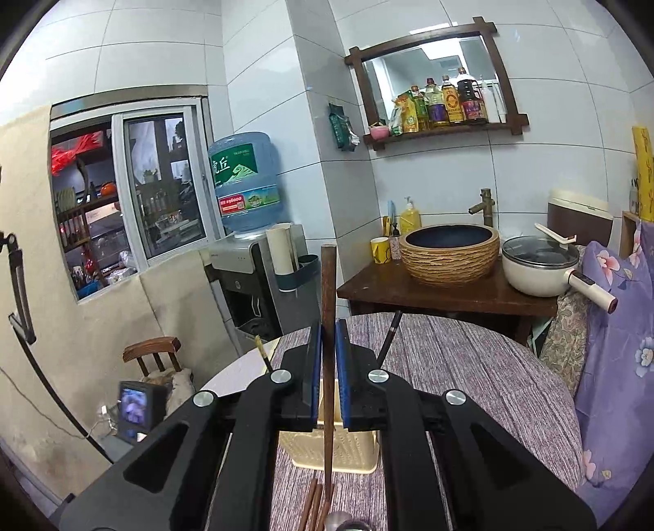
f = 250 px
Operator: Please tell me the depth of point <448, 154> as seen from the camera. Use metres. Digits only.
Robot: 0.940
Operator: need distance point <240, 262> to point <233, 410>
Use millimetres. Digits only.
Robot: 872
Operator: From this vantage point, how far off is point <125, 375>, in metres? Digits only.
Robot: 0.663
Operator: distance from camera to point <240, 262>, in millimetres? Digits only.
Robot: 884
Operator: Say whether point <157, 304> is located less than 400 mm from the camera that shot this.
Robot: no
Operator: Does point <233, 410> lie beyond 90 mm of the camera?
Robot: no
